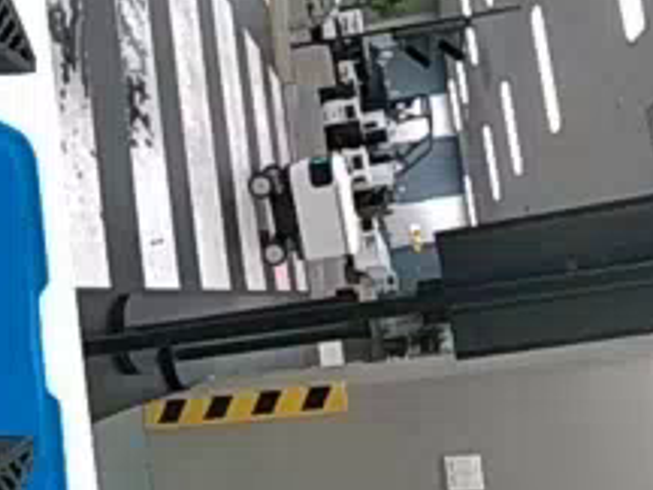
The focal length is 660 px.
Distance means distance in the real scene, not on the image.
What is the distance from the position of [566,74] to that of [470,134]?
2.08 meters

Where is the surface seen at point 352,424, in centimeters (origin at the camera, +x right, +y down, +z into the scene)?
(8.7, 65.1, 238.1)

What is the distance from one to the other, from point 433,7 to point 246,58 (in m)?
3.31

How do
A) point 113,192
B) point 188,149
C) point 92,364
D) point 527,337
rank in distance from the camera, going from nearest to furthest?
point 527,337 < point 92,364 < point 113,192 < point 188,149

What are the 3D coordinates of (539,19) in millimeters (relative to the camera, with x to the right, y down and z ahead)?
(2115, -2259, 6772)

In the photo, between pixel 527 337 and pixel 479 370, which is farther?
pixel 479 370

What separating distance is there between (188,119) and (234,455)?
1933 millimetres

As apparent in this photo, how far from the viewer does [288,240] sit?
5.11m

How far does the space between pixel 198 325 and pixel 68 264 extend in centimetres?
104.5

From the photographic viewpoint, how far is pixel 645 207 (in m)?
1.70

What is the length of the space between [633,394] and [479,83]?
6.33m

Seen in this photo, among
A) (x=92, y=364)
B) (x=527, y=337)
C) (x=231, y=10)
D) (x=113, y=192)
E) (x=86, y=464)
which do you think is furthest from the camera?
(x=231, y=10)

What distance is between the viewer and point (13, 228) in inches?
18.93

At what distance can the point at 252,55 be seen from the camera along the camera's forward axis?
221.90 inches

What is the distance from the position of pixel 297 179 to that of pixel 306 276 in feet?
6.34

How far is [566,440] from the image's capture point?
7.503 ft

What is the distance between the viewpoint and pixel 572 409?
7.517ft

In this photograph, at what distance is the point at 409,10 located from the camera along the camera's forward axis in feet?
25.55

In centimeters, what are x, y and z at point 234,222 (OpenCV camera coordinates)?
(-61.1, -14.8, 426.8)

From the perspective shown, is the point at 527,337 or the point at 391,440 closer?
the point at 527,337

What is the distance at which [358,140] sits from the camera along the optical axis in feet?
26.62

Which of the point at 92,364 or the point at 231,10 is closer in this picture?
the point at 92,364

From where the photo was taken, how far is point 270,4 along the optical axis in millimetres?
6845
